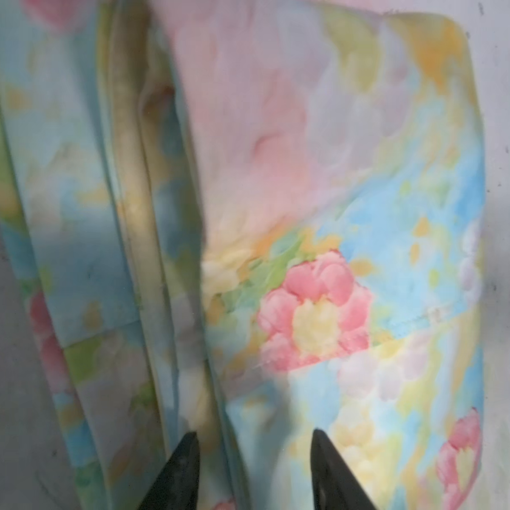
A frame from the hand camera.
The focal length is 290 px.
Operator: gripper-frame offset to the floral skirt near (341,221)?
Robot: 0.031 m right, 0.059 m up and 0.032 m forward
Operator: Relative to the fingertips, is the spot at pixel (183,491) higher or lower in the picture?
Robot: lower
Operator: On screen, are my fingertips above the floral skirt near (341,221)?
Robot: no
